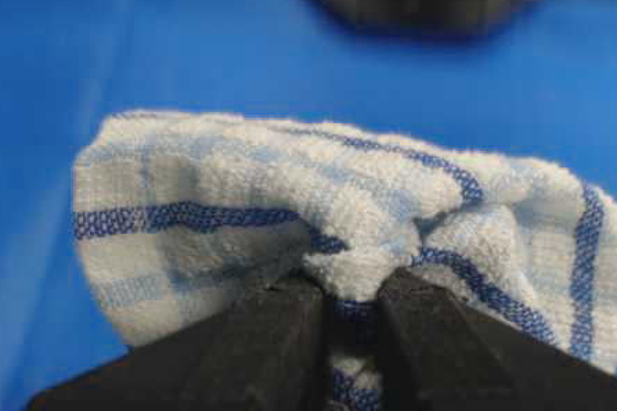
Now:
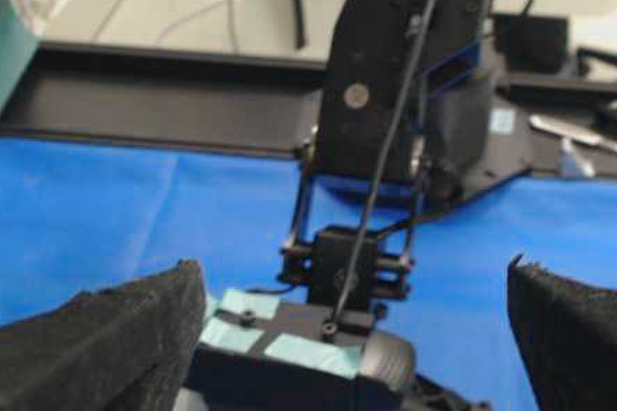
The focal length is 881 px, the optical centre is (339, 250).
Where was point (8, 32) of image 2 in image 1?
out of view
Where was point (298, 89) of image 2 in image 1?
out of view
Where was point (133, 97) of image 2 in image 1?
out of view
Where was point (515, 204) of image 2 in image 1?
[547, 32]
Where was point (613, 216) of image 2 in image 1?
out of view
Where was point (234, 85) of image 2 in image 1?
out of view
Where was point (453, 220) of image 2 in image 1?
[471, 56]
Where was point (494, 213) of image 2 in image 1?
[521, 46]
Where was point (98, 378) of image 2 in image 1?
on the gripper
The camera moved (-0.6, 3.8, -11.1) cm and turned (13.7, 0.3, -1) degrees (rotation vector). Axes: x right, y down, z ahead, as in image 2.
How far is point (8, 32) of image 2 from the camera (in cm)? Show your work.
Same point in image 1: out of view, so can't triangulate
Estimated depth ≈ 86.8 cm
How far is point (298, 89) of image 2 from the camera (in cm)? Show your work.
Same point in image 1: out of view, so can't triangulate
Estimated depth ≈ 90.5 cm
